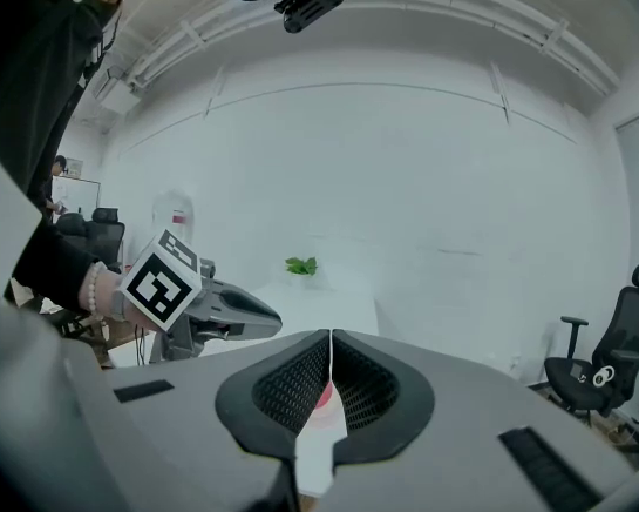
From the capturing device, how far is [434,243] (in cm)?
83.1

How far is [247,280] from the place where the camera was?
114.7cm

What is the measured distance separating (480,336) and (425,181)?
99.2cm

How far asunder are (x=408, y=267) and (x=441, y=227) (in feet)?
0.93

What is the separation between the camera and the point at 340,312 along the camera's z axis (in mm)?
744

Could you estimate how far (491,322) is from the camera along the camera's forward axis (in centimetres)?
75.9

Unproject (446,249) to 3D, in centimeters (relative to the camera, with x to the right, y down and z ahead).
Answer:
(67.7, -2.5, 81.5)

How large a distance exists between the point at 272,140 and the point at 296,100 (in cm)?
32.8

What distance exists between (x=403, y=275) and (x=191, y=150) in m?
1.88

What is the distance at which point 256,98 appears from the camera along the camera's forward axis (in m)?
1.01

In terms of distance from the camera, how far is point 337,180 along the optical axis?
0.93m

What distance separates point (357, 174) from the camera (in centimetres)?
89.7

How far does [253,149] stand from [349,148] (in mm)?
648

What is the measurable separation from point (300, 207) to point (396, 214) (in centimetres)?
54.2

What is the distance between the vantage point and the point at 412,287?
88.9 cm

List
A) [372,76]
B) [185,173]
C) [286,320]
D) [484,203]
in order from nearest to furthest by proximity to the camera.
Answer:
[286,320] < [484,203] < [372,76] < [185,173]

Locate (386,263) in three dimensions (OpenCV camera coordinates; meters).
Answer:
(0.359, 0.045, 0.914)

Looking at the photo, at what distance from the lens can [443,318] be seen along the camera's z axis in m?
0.85

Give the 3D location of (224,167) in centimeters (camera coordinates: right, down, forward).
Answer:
(-69.9, -62.3, 112.3)

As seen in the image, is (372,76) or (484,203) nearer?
(484,203)

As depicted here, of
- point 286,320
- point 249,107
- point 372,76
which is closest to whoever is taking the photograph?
point 286,320

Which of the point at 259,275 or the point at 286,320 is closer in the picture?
the point at 286,320
